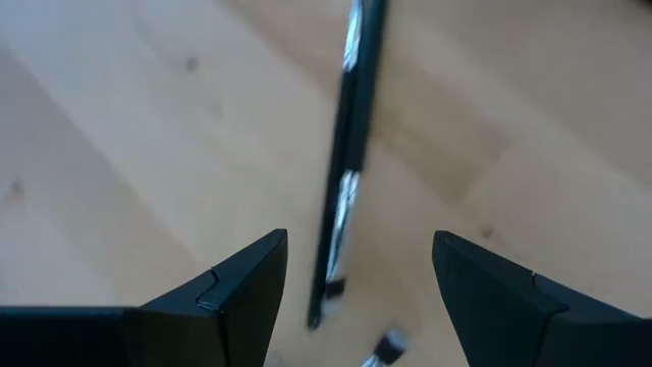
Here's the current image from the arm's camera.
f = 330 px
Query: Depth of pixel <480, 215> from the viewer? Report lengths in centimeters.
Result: Around 12 cm.
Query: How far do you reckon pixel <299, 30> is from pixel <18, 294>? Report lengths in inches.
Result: Best guess: 8 in.
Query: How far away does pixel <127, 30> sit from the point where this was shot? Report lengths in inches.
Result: Pixel <127, 30> sits about 6 in away.
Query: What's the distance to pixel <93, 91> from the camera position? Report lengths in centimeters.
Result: Pixel <93, 91> sits about 17 cm away.
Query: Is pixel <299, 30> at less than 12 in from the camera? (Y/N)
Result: Y
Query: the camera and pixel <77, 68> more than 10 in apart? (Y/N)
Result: N
